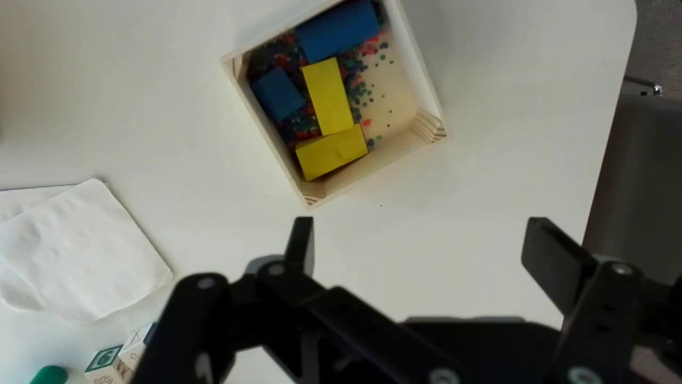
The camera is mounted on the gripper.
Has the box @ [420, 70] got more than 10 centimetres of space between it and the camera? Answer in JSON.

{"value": true}

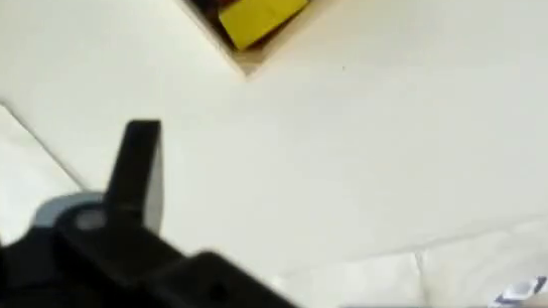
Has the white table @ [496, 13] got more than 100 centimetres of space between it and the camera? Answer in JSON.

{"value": false}

